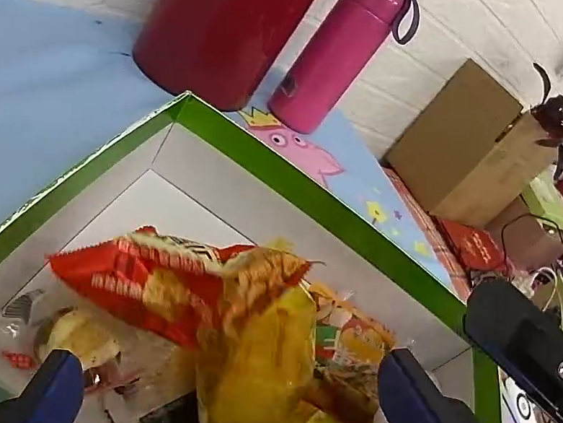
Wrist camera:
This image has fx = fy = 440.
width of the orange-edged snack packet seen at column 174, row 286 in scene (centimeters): 4.3
